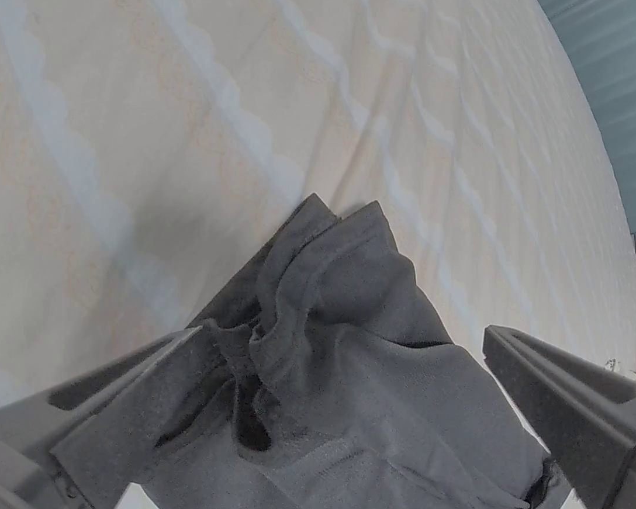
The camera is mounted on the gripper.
The range from the camera to the spot at pixel (459,193) is 23 cm.
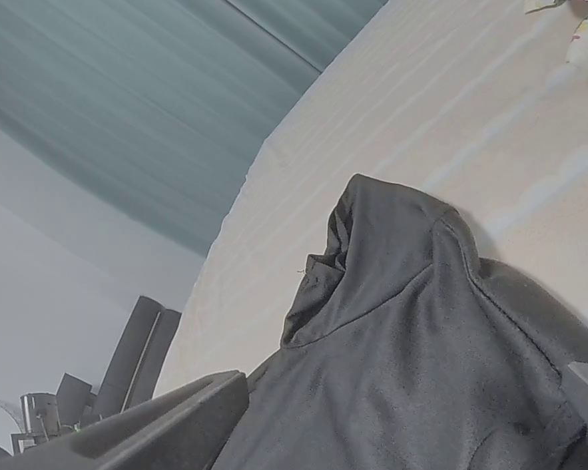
The range from the camera to the spot at pixel (268,54) is 147 cm.
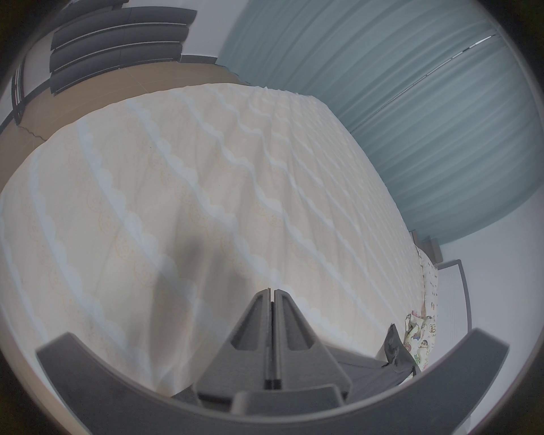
The range from the camera to the spot at pixel (348,208) is 34 cm.
